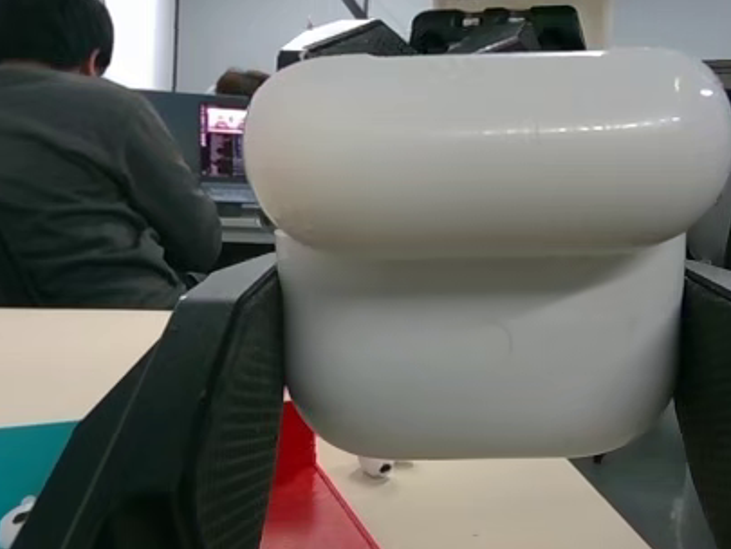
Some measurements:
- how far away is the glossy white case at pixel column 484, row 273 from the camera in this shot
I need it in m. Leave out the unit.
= 0.084
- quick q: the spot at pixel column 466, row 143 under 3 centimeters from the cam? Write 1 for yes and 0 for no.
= 0
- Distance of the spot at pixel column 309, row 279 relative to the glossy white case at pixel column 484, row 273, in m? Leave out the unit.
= 0.021
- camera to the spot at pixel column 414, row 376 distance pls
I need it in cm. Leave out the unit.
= 8.8
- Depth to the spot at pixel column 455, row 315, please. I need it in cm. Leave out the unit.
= 8.5
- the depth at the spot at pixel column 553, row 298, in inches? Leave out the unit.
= 3.3
